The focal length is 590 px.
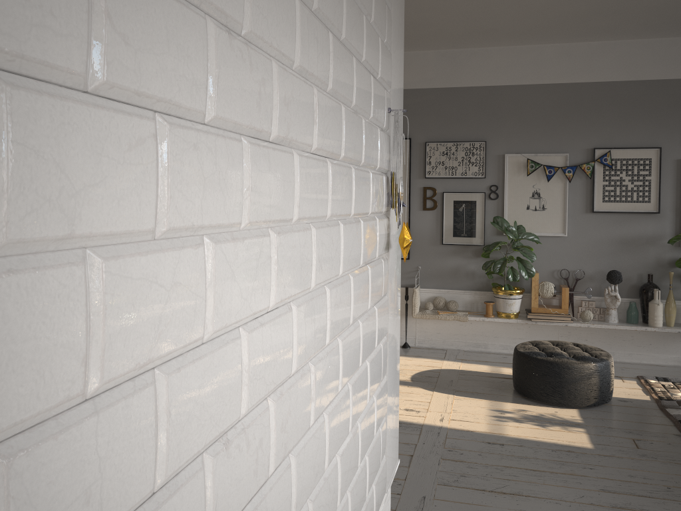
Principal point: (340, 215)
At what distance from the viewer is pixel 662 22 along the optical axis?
4940 millimetres

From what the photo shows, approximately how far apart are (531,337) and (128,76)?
577cm

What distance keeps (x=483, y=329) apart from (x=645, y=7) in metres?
3.18

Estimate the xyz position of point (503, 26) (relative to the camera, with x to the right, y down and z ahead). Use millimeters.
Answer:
(1415, -1632, 5100)

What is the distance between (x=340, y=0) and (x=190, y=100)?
25.6 inches

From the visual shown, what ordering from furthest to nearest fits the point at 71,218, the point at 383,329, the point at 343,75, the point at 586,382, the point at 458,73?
the point at 458,73 > the point at 586,382 > the point at 383,329 > the point at 343,75 > the point at 71,218

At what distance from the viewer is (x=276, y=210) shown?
2.75ft

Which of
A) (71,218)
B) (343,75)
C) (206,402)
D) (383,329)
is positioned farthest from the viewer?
(383,329)

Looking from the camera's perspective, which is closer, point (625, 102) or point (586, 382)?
point (586, 382)

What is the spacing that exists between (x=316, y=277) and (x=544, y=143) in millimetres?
5115

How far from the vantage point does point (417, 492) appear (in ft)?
9.78

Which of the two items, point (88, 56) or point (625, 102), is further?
point (625, 102)

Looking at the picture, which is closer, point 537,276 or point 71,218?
point 71,218

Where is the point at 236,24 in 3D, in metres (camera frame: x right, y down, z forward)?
(-0.12, -0.23, 0.70)

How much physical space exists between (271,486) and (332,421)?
317 mm

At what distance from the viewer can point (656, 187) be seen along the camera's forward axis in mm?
5408

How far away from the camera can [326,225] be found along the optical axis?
3.60ft

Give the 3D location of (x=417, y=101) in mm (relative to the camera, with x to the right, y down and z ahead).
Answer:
(786, -1154, 5968)

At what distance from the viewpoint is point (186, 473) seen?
0.61 m

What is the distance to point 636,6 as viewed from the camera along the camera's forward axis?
14.9 feet

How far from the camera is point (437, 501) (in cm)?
290

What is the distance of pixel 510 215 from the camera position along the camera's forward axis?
5742mm

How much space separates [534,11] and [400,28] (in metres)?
3.28
